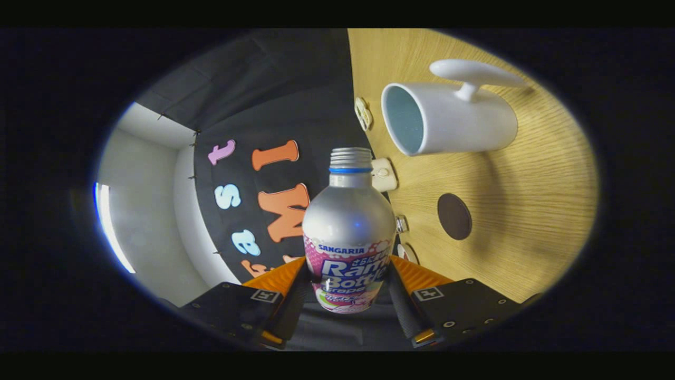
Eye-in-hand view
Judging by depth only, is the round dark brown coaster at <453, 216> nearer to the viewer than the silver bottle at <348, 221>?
no

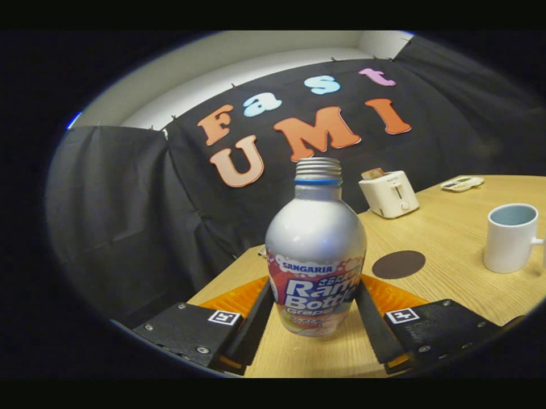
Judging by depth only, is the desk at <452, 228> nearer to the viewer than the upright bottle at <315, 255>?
no

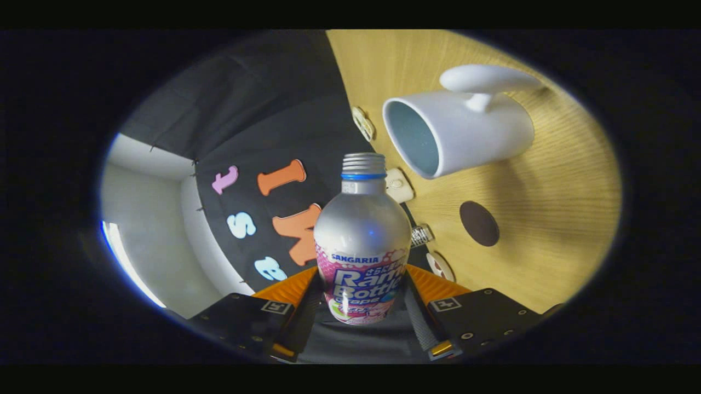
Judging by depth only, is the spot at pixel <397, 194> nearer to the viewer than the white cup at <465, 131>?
no

